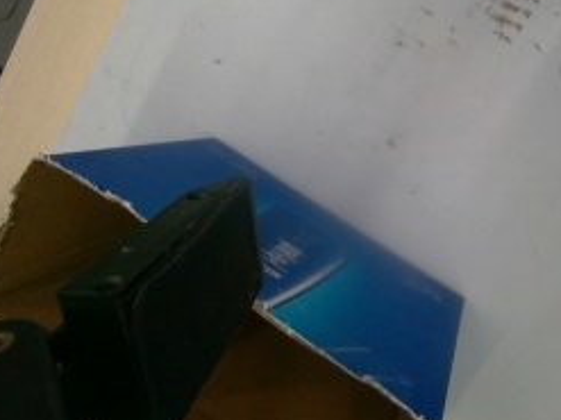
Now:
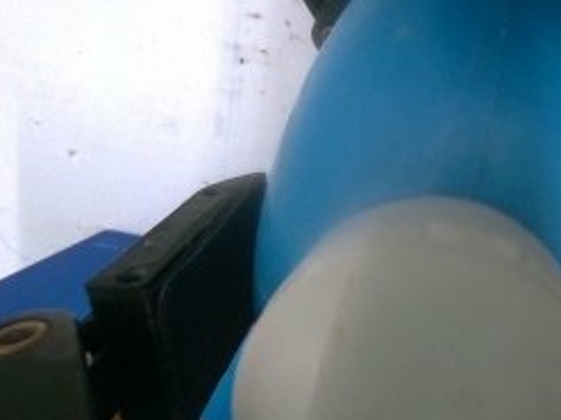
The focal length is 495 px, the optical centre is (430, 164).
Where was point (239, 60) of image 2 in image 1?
[397, 42]
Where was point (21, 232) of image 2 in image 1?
[141, 111]
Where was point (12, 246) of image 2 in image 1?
[128, 120]
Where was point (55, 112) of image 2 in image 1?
[221, 22]
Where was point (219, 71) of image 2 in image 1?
[376, 45]
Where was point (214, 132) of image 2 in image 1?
[347, 93]
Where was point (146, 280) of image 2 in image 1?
on the gripper
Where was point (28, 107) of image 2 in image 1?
[200, 10]
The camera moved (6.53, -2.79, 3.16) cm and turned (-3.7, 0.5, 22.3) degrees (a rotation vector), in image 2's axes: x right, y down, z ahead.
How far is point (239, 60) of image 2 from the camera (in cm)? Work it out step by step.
Same point in image 1: (397, 42)
Lens distortion: small
Without the rotation = (397, 42) rotated by (3.7, -0.5, -22.3) degrees = (341, 31)
Parallax in x = 341 - 239 = 102 px
Pixels from centre = 341 - 430 = -89 px
Depth = (focal length * move right - pixels from centre * move ahead) / parallax = (495 * 6.53 - (-89) * 3.16) / 102 = (3232.35 - (-281.24)) / 102 = 3513.59 / 102 = 34.4 cm
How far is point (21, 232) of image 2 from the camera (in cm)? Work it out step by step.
Same point in image 1: (141, 111)
Lens distortion: small
Without the rotation = (141, 111) rotated by (3.7, -0.5, -22.3) degrees = (130, 195)
Parallax in x = 130 - 21 = 109 px
Pixels from centre = 130 - 430 = -300 px
Depth = (focal length * move right - pixels from centre * move ahead) / parallax = (495 * 6.53 - (-300) * 3.16) / 109 = (3232.35 - (-948)) / 109 = 4180.35 / 109 = 38.4 cm
